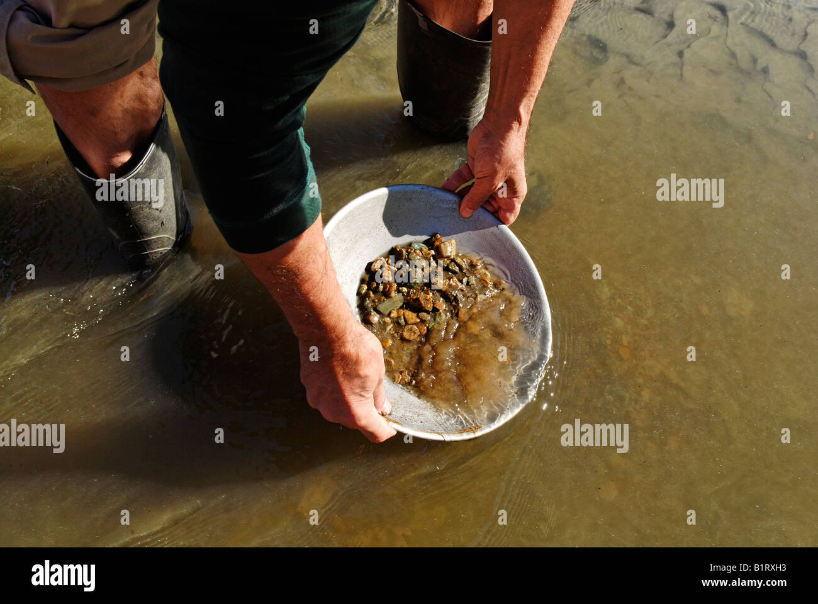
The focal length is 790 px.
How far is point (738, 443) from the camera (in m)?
1.103
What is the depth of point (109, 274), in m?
1.156
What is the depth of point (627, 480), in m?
1.061
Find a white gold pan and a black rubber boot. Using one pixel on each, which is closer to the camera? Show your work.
White gold pan: pixel (471, 234), depth ≈ 117.9 cm
Black rubber boot: pixel (141, 202), depth ≈ 106.6 cm
Depths: 106.6 < 117.9
Answer: black rubber boot
